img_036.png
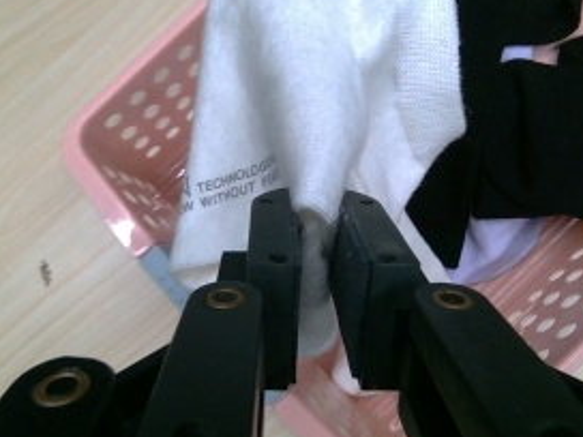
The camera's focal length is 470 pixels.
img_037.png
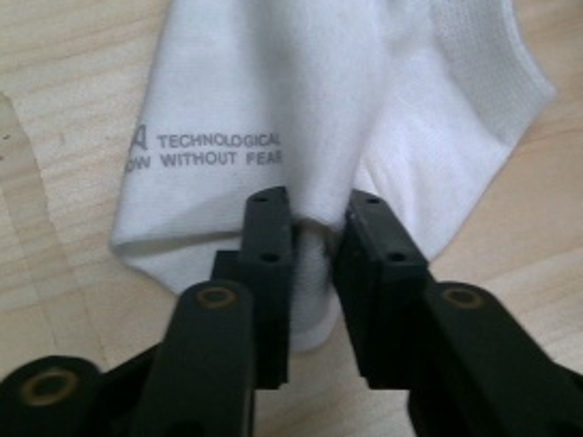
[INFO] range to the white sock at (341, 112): 4 inches
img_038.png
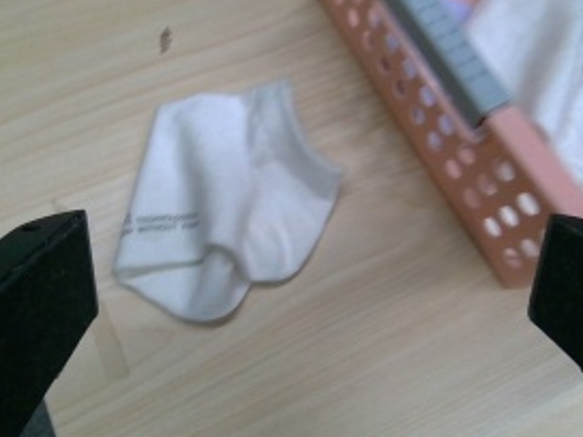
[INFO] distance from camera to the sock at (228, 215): 9 inches
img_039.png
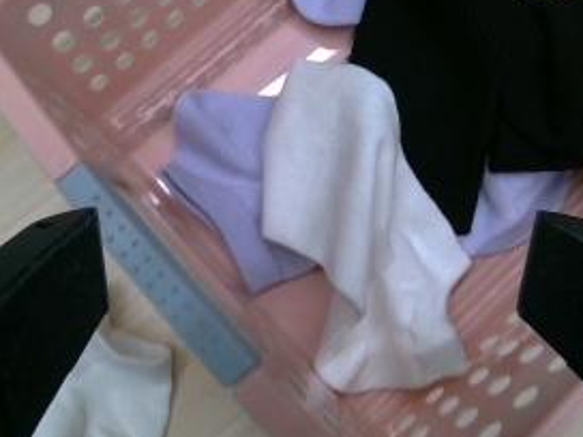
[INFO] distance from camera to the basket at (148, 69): 9 inches
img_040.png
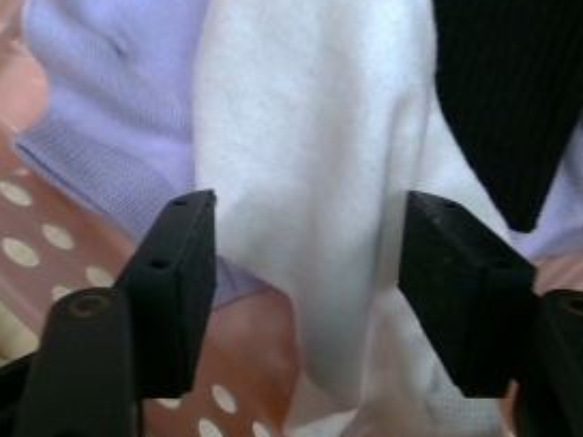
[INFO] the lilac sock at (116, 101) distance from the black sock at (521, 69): 4 inches
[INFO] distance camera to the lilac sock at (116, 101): 5 inches
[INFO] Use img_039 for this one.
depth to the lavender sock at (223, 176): 8 inches
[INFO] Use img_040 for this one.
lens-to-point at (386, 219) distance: 4 inches
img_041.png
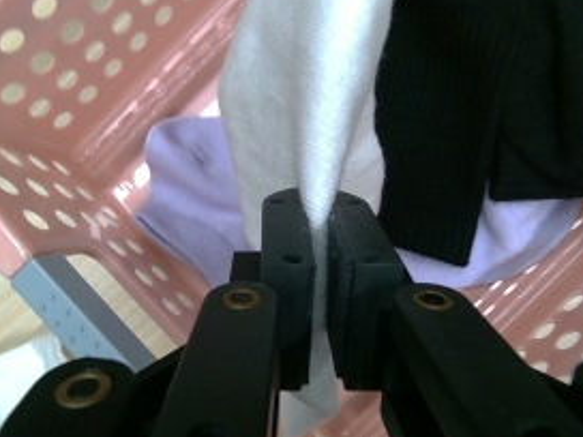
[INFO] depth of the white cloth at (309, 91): 4 inches
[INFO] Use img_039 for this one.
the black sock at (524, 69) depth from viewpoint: 8 inches
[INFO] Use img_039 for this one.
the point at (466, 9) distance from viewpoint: 8 inches
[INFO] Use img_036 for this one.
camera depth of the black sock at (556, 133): 9 inches
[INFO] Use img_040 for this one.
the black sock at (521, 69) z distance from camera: 5 inches
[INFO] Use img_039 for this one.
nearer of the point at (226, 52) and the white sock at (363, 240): The white sock at (363, 240)
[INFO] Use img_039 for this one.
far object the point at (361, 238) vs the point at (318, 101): The point at (318, 101)
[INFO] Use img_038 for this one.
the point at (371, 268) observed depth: 9 inches
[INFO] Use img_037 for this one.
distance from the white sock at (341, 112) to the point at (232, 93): 1 inch
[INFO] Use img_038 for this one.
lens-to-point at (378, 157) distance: 9 inches
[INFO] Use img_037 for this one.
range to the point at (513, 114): 4 inches
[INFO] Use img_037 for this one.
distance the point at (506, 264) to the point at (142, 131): 4 inches
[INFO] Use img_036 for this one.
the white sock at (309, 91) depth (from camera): 4 inches
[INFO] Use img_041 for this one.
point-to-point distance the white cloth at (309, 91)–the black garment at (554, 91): 5 inches
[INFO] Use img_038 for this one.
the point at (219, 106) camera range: 9 inches
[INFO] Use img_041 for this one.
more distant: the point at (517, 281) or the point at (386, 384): The point at (517, 281)
